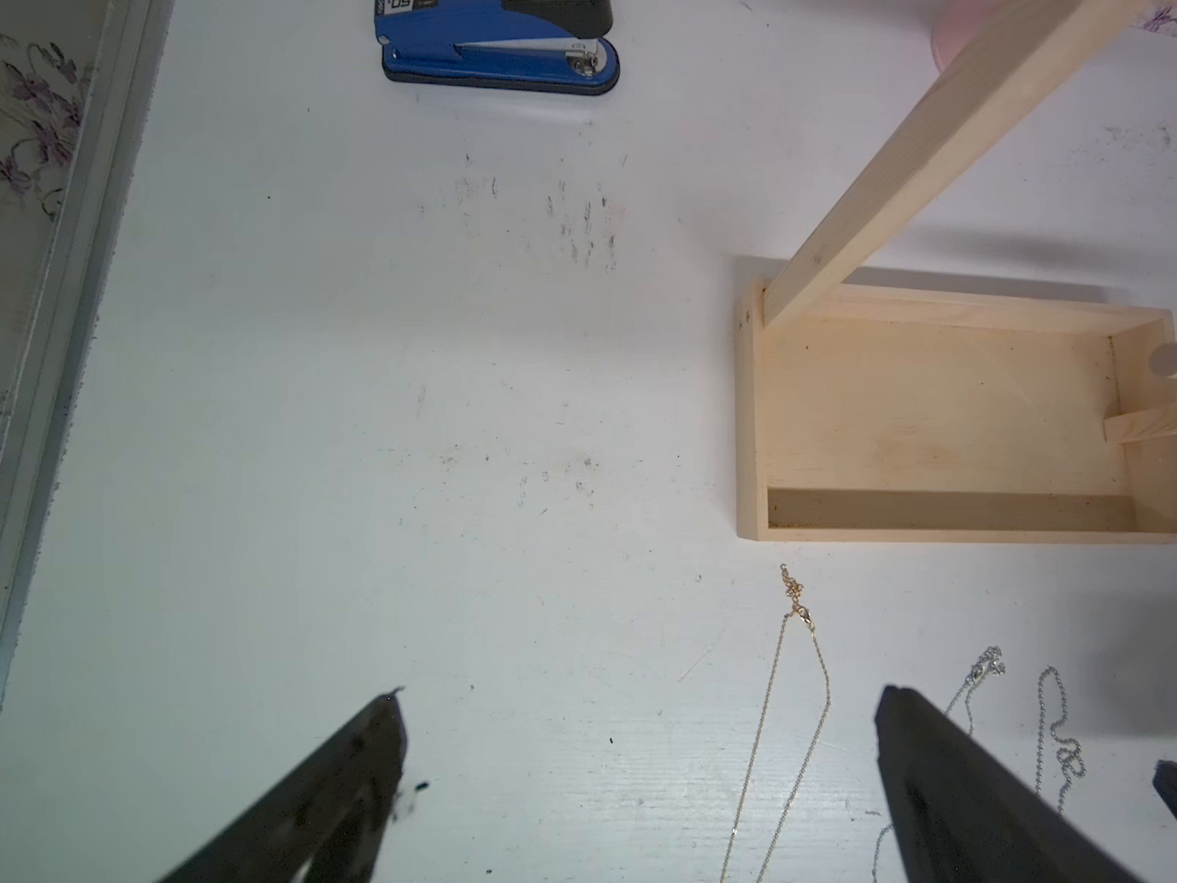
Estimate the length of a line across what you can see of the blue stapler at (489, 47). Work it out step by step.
Real size: about 15.1 cm
Edges: (382, 47), (613, 47)
Size in the image = 613 - 382 = 231 px
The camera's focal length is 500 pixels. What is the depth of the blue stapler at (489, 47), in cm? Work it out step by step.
Distance = focal length * real size / size in the image = 500 * 15.1 / 231 = 32.7 cm
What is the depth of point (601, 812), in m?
0.28
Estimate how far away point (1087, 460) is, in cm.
35.6
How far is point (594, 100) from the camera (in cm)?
34.9
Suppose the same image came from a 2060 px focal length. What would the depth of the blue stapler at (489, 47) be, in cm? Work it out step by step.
Distance = focal length * real size / size in the image = 2060 * 15.1 / 231 = 134.7 cm
